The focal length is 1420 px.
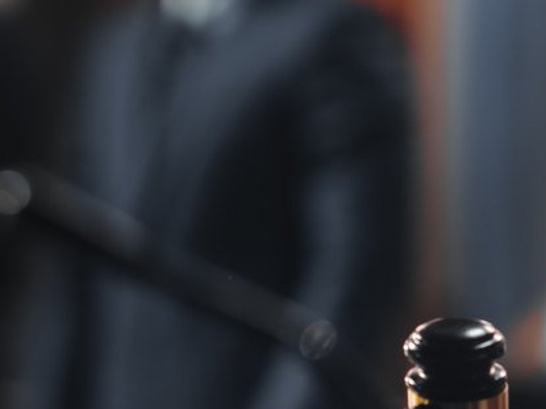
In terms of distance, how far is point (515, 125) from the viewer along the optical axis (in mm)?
4943

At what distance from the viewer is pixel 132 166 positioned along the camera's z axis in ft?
7.88

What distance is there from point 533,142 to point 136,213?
2881 millimetres

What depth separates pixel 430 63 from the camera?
4.92 metres

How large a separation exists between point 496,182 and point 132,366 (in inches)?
111

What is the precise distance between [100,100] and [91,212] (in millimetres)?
875

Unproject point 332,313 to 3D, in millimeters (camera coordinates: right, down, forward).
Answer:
(91, 166, 2166)

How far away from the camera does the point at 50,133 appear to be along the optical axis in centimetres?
409

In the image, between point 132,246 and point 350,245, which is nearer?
point 132,246

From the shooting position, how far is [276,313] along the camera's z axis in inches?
63.1

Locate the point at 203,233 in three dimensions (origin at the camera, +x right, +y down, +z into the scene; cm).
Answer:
(-11, 5, 224)

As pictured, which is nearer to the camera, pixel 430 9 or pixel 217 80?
pixel 217 80

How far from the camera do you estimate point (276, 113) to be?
2.26m

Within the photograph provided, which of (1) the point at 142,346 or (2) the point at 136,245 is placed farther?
(1) the point at 142,346

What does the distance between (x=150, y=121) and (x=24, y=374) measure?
1541 mm

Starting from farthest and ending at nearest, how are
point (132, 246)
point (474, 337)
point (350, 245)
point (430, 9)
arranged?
point (430, 9)
point (350, 245)
point (132, 246)
point (474, 337)

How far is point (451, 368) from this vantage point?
2.63 ft

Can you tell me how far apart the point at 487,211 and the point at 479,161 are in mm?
176

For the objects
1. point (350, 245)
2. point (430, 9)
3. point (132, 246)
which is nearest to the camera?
point (132, 246)

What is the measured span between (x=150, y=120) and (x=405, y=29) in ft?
8.56

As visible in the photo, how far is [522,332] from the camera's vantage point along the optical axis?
498 cm

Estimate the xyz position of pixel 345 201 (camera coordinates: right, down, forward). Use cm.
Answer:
(11, 0, 219)

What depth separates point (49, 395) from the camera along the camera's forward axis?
246 centimetres
